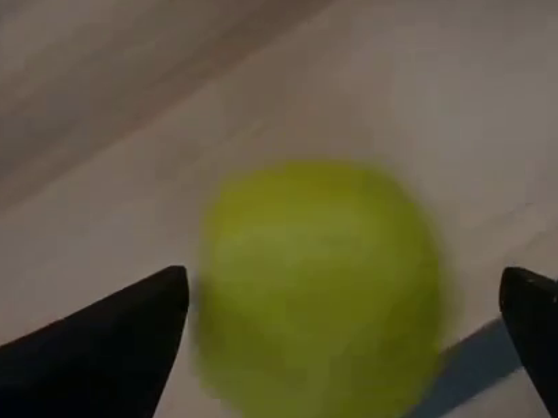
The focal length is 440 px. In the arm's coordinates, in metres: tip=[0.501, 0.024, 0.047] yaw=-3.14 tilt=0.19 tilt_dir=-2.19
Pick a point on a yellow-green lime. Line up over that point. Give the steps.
Yellow-green lime: pixel (319, 297)
Where the gripper would land: (346, 281)
Gap right in the image ≈ -0.008 m
Gap up in the image ≈ -0.004 m
Image right, in the arm's axes = (cos(yaw), sin(yaw)) = (cos(-3.14), sin(-3.14)) = (-1.000, -0.002)
Image up, in the arm's axes = (-sin(yaw), cos(yaw)) = (0.002, -1.000)
Move = gap right × image right + gap up × image up = -0.008 × (-1.000, -0.002) + (-0.004) × (0.002, -1.000) = (0.008, 0.004) m
Target = tip + move = (0.501, 0.024) + (0.008, 0.004) = (0.509, 0.028) m
Length of the move = √(0.008² + 0.004²) = 0.009 m
Lined up before moving (within 0.02 m)? 0.009 < 0.02, so yes
